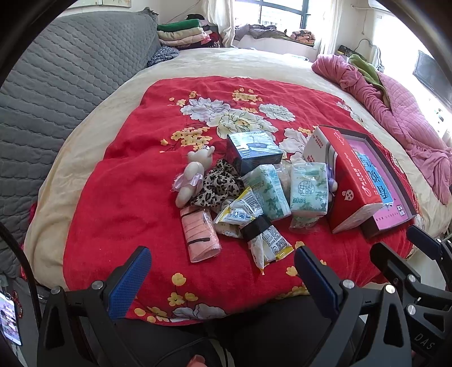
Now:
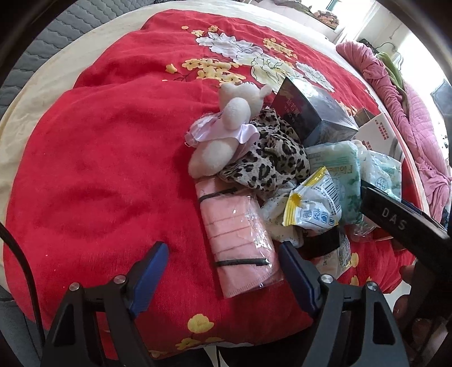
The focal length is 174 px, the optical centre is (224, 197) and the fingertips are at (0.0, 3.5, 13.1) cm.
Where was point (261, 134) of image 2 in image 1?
[211, 177]
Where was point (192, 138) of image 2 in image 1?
[174, 187]
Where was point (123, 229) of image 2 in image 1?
[144, 234]
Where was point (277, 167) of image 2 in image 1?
[217, 192]
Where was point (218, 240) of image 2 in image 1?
[187, 233]
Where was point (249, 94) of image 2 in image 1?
[200, 157]
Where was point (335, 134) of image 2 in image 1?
[260, 162]
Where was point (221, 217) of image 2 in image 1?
[189, 223]
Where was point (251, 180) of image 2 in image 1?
[202, 202]
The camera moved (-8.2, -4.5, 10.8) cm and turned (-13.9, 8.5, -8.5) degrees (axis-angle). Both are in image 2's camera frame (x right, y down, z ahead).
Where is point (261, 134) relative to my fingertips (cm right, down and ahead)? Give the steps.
Same point in image 1: (211, 177)
Lens distortion: small
Corrected for the turn = (211, 177) rotated by (13.9, -8.5, 8.5) degrees = (190, 127)
Disparity in x = 190 - 261 = -71 px
Pixels from centre = 190 - 224 = -34 px
Depth = (focal length * move right - pixels from centre * move ahead) / disparity = (174 * (-8.2) - (-34) * 10.8) / (-71) = (-1426.8 - (-367.2)) / (-71) = -1059.6 / (-71) = 14.9 cm
Right of the camera ~ 3.4 cm
Down from the camera ~ -5.7 cm
Offset = (right, down, depth) - fingertips = (3.4, -5.7, 14.9) - (0.0, 3.5, 13.1) = (3.4, -9.2, 1.8) cm
Between the fingers? no
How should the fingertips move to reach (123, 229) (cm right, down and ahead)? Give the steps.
Same point in image 1: (144, 234)
Lens distortion: large, but it has little effect on this depth
Corrected for the turn = (144, 234) rotated by (13.9, -8.5, 8.5) degrees = (110, 178)
Disparity in y = 178 - 229 = -51 px
Pixels from centre = 178 - 197 = -19 px
Depth = (focal length * move down - pixels from centre * move ahead) / disparity = (174 * (-4.5) - (-19) * 10.8) / (-51) = (-783 - (-205.2)) / (-51) = -577.8 / (-51) = 11.3 cm
Right of the camera ~ -7.6 cm
Down from the camera ~ 2.4 cm
Offset = (right, down, depth) - fingertips = (-7.6, 2.4, 11.3) - (0.0, 3.5, 13.1) = (-7.6, -1.1, -1.8) cm
Between the fingers? no
